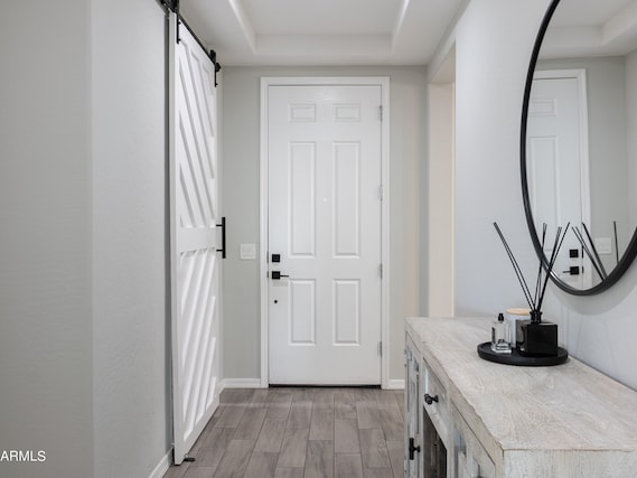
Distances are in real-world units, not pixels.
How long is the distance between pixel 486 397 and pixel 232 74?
11.2 feet

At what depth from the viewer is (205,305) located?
322 cm

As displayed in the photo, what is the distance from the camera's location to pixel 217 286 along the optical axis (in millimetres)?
3595

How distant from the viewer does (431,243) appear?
3.77 metres

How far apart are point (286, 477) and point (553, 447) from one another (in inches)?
75.6

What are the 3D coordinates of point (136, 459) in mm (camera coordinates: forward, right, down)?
(2184, -794, 959)

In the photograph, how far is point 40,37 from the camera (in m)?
1.71

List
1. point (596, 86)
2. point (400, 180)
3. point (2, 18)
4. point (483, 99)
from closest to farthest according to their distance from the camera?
point (596, 86) → point (2, 18) → point (483, 99) → point (400, 180)

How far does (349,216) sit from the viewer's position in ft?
12.7

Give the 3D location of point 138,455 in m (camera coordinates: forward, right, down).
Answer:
(2.21, -0.79, 0.95)

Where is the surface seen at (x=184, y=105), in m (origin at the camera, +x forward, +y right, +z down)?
(2.83, -0.76, -0.75)

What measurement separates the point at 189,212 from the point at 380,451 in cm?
173

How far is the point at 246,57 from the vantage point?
3699 mm

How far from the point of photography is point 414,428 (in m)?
1.95

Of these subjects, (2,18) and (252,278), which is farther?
(252,278)

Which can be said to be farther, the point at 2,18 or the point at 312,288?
the point at 312,288

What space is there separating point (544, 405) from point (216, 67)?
3.24 meters

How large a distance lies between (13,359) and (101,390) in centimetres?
30

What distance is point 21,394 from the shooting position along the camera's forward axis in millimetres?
1713

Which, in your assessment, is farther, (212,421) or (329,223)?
(329,223)

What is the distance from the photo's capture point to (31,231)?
5.61 ft

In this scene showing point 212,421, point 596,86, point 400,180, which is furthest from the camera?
point 400,180

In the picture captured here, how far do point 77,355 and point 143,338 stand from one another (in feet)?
1.84
